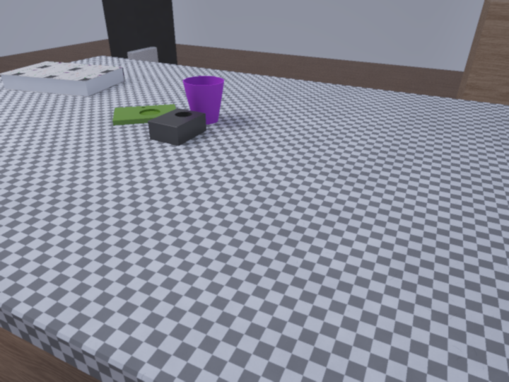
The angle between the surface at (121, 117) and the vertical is 89 deg.
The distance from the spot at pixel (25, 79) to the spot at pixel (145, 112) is 29 centimeters.
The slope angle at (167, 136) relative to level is 90 deg.
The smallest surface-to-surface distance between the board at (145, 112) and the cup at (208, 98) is 2 centimeters.
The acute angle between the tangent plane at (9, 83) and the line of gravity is 0 deg.
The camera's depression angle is 30 deg.
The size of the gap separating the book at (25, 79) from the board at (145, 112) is 11 centimeters.
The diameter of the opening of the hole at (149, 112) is 3 centimeters.
